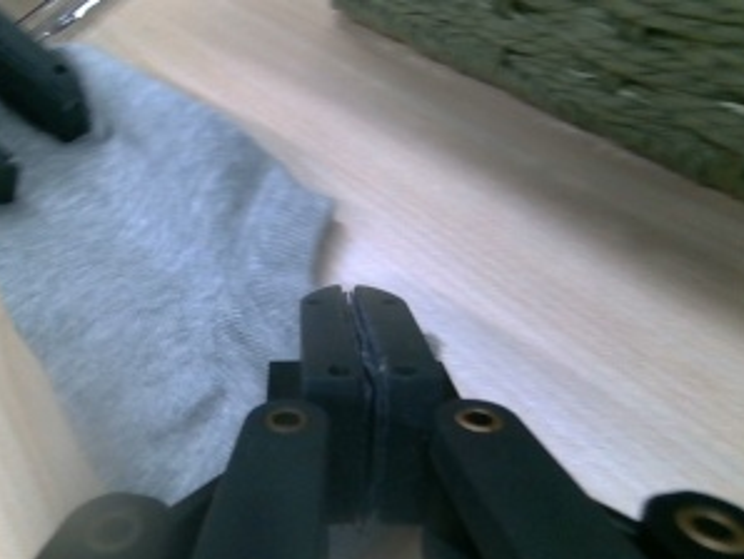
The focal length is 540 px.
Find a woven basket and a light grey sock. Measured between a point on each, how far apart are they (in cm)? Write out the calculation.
Woven basket: at (690, 78), depth ≈ 9.8 cm
Light grey sock: at (153, 243), depth ≈ 12.7 cm
Difference across the image ≈ 10.9 cm
Depth difference = 12.7 - 9.8 = 2.9 cm
Total distance = sqrt(difference across the image^2 + depth difference^2) = sqrt(10.9^2 + 2.9^2) = 11.3 cm
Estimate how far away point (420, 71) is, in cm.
14.7
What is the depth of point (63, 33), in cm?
19.6
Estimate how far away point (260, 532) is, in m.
0.050
